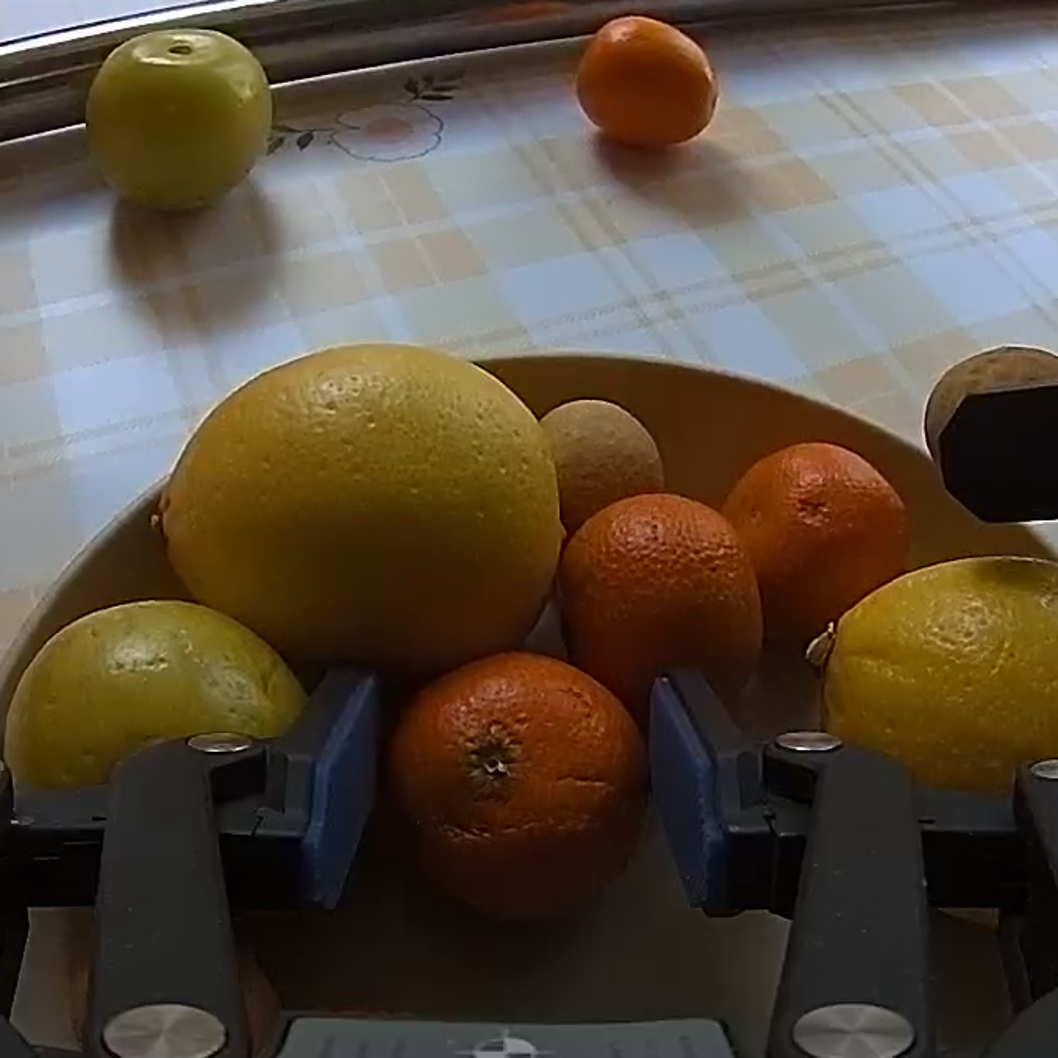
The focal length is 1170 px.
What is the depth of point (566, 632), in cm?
18.0
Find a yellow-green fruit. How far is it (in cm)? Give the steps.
Location: (360, 503)
Opposite edges: (166, 488), (560, 522)
Apparent span = √((560 − 166)² + (522 − 488)²) = 395 px
Physical span ≈ 6.0 cm
Distance from the camera = focal length × physical span / apparent span = 1170 × 6.0 / 395 = 17.8 cm
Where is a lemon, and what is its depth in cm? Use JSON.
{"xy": [977, 666], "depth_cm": 15.2}
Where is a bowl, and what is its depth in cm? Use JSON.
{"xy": [394, 947], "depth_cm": 16.4}
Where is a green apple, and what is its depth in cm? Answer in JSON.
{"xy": [178, 102], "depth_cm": 26.2}
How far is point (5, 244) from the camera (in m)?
0.274
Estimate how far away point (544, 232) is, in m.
0.293
